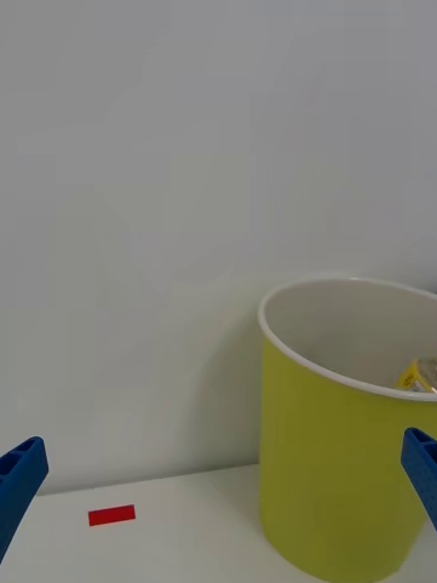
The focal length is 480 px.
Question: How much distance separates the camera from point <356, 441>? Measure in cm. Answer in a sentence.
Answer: Relative to the camera, point <356, 441> sits at a depth of 33.6 cm.

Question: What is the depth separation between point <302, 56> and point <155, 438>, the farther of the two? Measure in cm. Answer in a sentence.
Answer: The distance from the camera to point <155, 438> exceeds that to point <302, 56> by 11.2 cm.

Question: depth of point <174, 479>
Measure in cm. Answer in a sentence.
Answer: Relative to the camera, point <174, 479> sits at a depth of 52.1 cm.

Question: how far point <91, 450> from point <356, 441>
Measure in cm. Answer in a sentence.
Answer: Going straight from point <91, 450> to point <356, 441> covers 29.1 cm.

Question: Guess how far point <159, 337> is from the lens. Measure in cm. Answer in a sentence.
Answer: Along the camera's viewing axis, point <159, 337> is 46.2 cm out.

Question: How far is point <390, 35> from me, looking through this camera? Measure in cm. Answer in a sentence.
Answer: Relative to the camera, point <390, 35> sits at a depth of 41.6 cm.

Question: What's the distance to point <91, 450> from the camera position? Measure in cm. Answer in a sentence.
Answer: Along the camera's viewing axis, point <91, 450> is 49.8 cm out.

